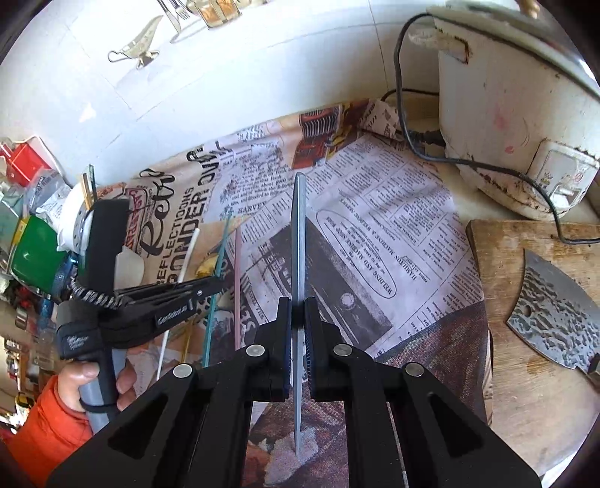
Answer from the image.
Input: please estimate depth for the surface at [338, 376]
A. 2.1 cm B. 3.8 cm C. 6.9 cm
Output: C
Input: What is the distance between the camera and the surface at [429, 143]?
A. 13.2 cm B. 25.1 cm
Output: B
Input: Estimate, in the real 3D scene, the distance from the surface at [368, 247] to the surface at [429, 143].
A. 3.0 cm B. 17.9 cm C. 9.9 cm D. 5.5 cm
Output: B
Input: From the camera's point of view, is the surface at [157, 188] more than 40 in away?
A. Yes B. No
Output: B
